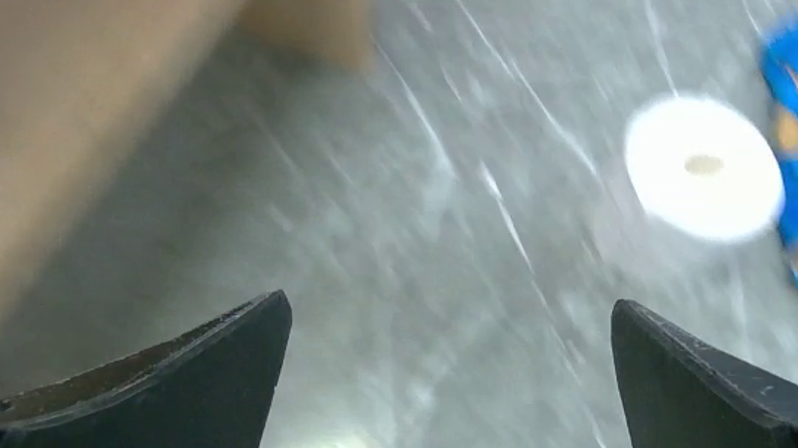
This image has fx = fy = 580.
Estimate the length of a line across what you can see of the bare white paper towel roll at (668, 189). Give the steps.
Real size: about 14.7 cm
Endpoints: (592, 227), (764, 142)
Apparent size = sqrt((764 - 592)^2 + (227 - 142)^2) = 192 px
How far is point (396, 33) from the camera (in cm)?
56.8
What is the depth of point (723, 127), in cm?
42.5
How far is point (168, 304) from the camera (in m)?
0.43
